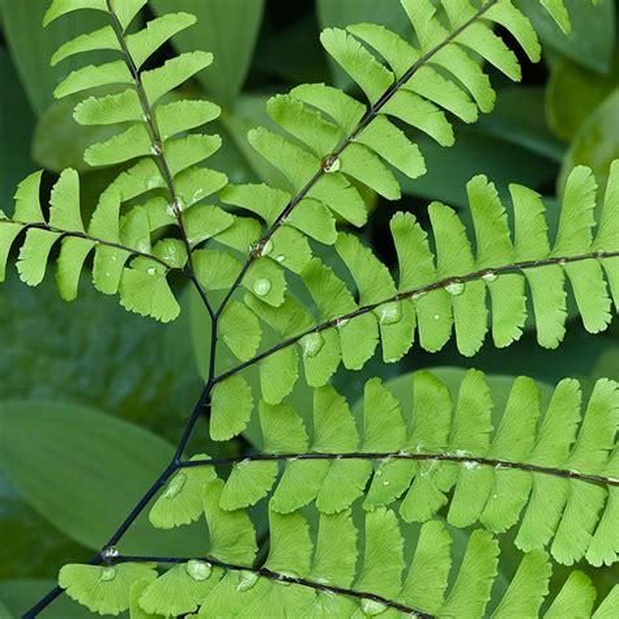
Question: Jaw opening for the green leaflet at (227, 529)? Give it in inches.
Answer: I'd say 0.3 inches.

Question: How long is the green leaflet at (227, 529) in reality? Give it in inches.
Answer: It's about 0.7 inches long.

